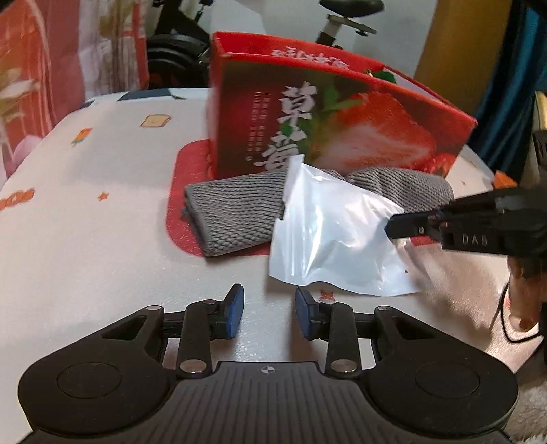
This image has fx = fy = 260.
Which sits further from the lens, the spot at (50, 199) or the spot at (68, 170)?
the spot at (68, 170)
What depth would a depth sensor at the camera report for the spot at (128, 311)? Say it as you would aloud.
fifteen centimetres
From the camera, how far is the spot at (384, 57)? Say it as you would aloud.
seventy-nine centimetres
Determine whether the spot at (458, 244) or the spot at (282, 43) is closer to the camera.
the spot at (458, 244)
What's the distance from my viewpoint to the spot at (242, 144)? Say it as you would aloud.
twenty centimetres
